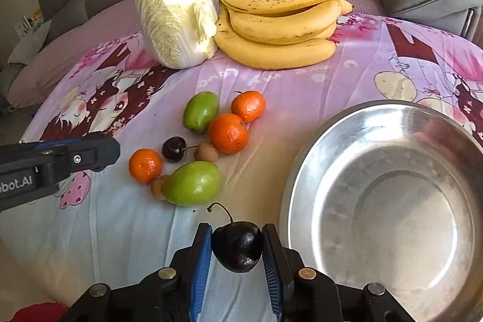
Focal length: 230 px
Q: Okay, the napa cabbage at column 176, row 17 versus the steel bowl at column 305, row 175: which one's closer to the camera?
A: The nearer one is the steel bowl.
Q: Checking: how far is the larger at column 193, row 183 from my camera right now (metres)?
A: 0.194 metres or so.
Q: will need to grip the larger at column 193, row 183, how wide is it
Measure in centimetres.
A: Around 3.7 centimetres, I'd say.
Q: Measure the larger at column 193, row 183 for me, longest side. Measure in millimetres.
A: I make the larger at column 193, row 183 about 54 millimetres.
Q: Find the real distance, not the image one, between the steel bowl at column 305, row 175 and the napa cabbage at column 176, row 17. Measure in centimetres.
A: They're about 23.2 centimetres apart.
